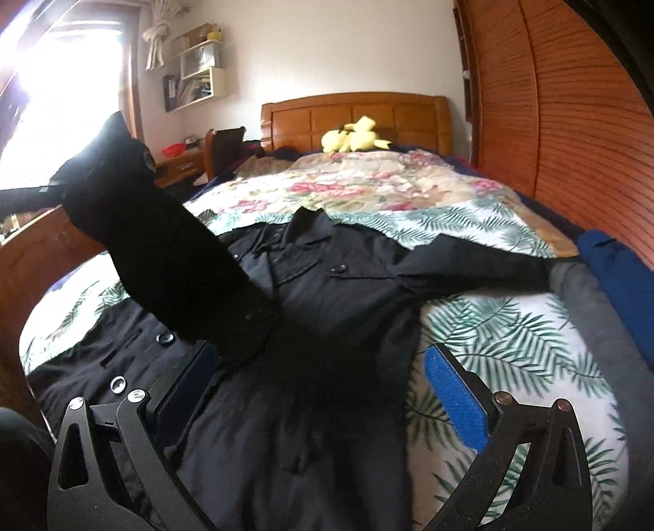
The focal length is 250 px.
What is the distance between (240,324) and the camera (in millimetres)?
314

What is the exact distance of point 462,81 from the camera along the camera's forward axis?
4.258ft

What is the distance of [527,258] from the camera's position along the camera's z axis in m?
0.29

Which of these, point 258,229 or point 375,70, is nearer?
point 258,229

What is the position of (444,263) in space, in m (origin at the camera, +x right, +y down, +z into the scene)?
(0.175, -0.011, 0.324)

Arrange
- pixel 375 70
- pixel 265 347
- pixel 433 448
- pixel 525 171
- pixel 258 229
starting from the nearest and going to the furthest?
pixel 433 448
pixel 265 347
pixel 258 229
pixel 525 171
pixel 375 70

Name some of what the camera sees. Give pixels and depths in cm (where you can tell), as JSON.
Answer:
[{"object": "wooden wardrobe", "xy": [563, 122]}, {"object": "headboard", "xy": [355, 119], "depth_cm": 159.7}, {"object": "window", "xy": [61, 82]}, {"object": "bed", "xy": [510, 347], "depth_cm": 22.8}, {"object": "grey garment", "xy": [584, 302]}]

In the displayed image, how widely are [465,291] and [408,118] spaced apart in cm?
170.6

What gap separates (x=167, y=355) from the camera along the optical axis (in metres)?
0.25

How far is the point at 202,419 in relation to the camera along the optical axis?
18.4 cm

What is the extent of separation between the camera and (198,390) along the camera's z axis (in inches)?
3.37

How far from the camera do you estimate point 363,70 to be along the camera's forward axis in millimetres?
1451

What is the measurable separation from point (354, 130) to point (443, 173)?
811 millimetres

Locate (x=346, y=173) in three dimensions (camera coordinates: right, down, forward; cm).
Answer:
(13.8, -51.2, 124.7)

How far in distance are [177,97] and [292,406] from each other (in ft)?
8.20

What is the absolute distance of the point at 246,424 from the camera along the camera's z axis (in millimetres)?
181

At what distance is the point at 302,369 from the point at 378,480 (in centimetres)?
13.3

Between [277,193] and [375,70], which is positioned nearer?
[277,193]
